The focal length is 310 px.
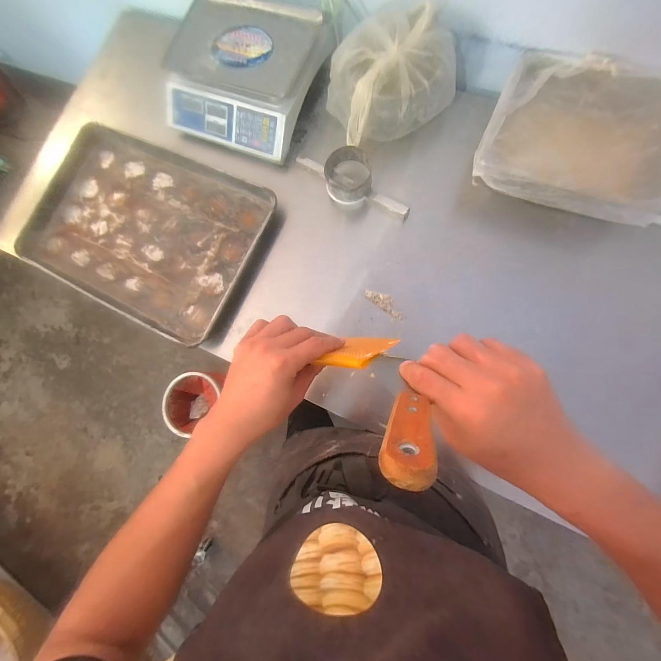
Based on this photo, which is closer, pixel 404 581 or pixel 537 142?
pixel 404 581

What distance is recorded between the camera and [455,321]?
66.2cm

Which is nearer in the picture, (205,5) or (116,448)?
(205,5)

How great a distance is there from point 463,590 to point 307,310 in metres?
0.53

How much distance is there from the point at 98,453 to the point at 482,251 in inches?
76.23

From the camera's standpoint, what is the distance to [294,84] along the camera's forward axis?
2.170 feet

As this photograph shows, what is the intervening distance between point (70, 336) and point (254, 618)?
2.06m

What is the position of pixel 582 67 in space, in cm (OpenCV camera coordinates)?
(48.1, -50.5, 59.6)

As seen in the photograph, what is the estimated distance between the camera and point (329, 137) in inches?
29.86

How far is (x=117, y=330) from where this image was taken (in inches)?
64.77

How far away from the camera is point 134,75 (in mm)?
872

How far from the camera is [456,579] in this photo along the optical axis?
0.880 feet

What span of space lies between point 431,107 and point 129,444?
183.9 cm

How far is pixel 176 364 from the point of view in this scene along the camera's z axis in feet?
5.15

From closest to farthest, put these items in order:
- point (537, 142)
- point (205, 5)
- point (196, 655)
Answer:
1. point (196, 655)
2. point (537, 142)
3. point (205, 5)

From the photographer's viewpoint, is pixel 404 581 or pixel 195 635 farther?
pixel 404 581

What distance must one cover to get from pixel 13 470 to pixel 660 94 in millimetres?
2768

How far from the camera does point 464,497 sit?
466 millimetres

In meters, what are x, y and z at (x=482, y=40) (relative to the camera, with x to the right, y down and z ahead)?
(0.316, -0.606, 0.639)

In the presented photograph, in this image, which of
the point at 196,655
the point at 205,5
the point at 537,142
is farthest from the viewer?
the point at 205,5

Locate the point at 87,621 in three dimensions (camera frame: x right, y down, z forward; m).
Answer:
(-0.219, 0.262, 0.282)

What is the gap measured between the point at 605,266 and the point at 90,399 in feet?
6.82

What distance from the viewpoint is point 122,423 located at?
1.54 metres
